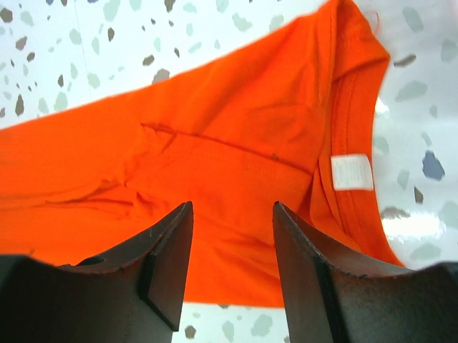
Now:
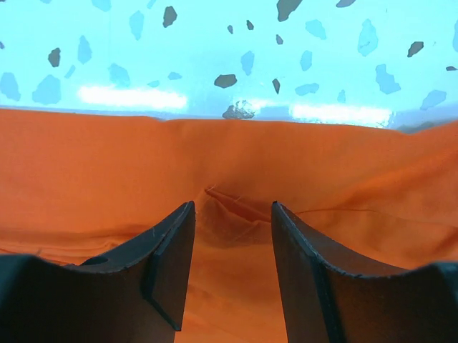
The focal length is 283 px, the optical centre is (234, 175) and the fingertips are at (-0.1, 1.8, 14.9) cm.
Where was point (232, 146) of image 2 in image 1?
[156, 99]
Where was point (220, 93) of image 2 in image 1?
[147, 69]
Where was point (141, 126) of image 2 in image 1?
[106, 104]
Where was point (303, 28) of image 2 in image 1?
[182, 10]
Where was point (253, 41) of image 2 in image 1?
[157, 30]
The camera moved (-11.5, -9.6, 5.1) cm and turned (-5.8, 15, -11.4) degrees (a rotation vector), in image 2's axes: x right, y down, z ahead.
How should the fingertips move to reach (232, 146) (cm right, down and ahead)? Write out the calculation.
Match in image 1: (156, 99)
Lens distortion: small
Corrected for the turn = (156, 99) rotated by (5.8, -15, 11.4) degrees = (87, 32)
Parallax in x = 87 - 232 = -145 px
Pixels from centre = 87 - 234 = -147 px
Depth = (focal length * move right - pixels from centre * move ahead) / parallax = (283 * (-11.5) - (-147) * 5.1) / (-145) = (-3254.5 - (-749.7)) / (-145) = -2504.8 / (-145) = 17.3 cm
Right of the camera = (x - centre x) * depth / focal length = (232 - 234) * 17.3 / 283 = -0.1 cm
Down from the camera = (y - centre y) * depth / focal length = (146 - 175) * 17.3 / 283 = -1.8 cm
From the fingertips = (right, down, depth) - fingertips = (-0.1, -1.8, 17.3) - (-0.1, 1.8, 14.9) = (0.0, -3.6, 2.4) cm
Between the fingers? no
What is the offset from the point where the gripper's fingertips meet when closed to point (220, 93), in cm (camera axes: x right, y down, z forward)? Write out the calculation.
Match in image 1: (147, 69)
Lens distortion: small
Corrected for the turn = (147, 69) rotated by (5.8, -15, 11.4) degrees = (81, -7)
Parallax in x = 81 - 220 = -139 px
Pixels from centre = 81 - 234 = -153 px
Depth = (focal length * move right - pixels from centre * move ahead) / parallax = (283 * (-11.5) - (-153) * 5.1) / (-139) = (-3254.5 - (-780.3)) / (-139) = -2474.2 / (-139) = 17.8 cm
Right of the camera = (x - centre x) * depth / focal length = (220 - 234) * 17.8 / 283 = -0.9 cm
Down from the camera = (y - centre y) * depth / focal length = (93 - 175) * 17.8 / 283 = -5.2 cm
From the fingertips = (right, down, depth) - fingertips = (-0.9, -5.2, 17.8) - (-0.1, 1.8, 14.9) = (-0.8, -7.0, 2.9) cm
Between the fingers? no
